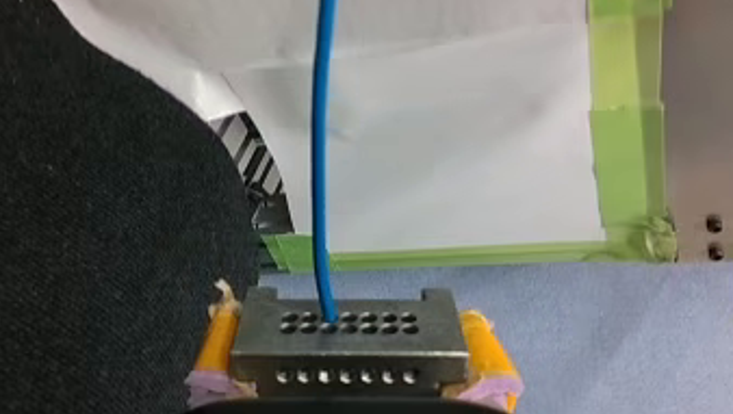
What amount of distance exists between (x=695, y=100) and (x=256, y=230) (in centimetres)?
39.0

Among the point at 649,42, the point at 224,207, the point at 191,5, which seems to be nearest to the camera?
the point at 649,42

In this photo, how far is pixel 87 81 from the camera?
475mm

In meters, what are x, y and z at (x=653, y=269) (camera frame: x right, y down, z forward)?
(0.268, 0.059, 0.621)

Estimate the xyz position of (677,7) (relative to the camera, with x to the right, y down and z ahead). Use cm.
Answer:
(17.0, -10.9, 37.1)

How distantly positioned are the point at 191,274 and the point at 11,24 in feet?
0.698

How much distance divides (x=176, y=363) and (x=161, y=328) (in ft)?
0.112

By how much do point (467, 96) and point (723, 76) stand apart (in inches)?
5.89

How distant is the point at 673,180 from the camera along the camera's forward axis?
1.492 ft

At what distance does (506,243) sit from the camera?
0.545 metres

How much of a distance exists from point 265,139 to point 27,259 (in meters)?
0.223

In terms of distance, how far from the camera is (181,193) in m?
0.497

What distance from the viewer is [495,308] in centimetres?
65.2

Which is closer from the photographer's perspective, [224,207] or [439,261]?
[224,207]

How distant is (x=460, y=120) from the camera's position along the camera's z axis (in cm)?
46.2

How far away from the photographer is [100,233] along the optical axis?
0.432 m

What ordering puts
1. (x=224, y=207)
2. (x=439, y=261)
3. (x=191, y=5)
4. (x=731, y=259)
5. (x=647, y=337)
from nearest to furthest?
(x=191, y=5) < (x=731, y=259) < (x=224, y=207) < (x=439, y=261) < (x=647, y=337)

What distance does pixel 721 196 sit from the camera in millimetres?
455

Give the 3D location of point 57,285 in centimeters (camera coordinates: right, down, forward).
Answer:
(-19.3, 4.9, 40.0)

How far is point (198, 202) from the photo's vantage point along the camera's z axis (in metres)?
0.514

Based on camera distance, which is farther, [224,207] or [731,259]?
[224,207]

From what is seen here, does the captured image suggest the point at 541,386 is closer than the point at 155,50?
No

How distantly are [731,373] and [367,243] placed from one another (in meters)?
0.387
